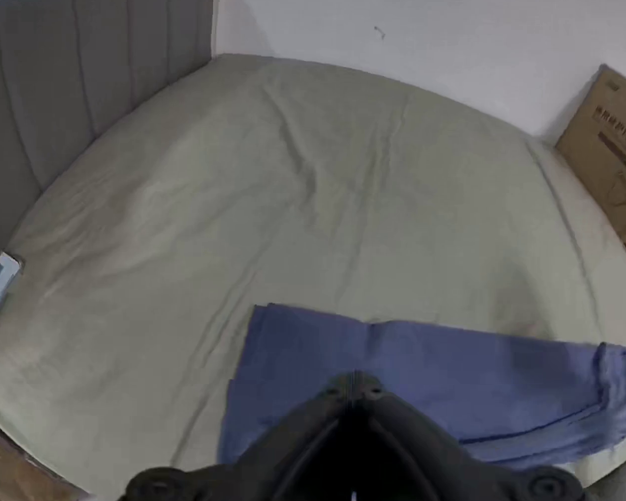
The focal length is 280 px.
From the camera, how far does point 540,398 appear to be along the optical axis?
23.1 centimetres

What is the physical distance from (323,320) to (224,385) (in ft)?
0.38

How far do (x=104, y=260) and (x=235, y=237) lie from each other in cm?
17.2

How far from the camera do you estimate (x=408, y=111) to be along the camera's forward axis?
688 mm

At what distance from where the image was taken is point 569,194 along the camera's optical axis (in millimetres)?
616

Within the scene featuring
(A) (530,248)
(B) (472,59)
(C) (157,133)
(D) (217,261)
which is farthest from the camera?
(B) (472,59)

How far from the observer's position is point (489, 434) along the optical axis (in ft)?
0.69

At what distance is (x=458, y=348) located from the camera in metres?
0.27

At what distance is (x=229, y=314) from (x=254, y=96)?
0.55 m

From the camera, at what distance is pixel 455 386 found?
24.5cm

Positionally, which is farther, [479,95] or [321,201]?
[479,95]

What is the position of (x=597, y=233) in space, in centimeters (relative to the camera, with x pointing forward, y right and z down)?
(51.9, 79.5, -5.8)

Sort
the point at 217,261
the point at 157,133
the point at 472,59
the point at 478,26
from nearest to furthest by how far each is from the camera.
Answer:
the point at 217,261 → the point at 157,133 → the point at 478,26 → the point at 472,59

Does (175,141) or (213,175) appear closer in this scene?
(213,175)

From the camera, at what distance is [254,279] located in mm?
304

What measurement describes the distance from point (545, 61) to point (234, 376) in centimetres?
134.5

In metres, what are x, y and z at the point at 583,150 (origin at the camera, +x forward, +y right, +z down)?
(0.738, 1.083, -0.428)

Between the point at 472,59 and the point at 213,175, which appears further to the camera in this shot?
the point at 472,59

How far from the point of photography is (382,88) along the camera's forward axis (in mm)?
788

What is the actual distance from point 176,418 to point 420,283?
0.30 m

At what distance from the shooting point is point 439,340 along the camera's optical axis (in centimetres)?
27.8

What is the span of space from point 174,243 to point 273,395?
0.691 ft

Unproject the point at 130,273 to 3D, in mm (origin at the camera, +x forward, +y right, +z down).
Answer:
(287, -212, 25)
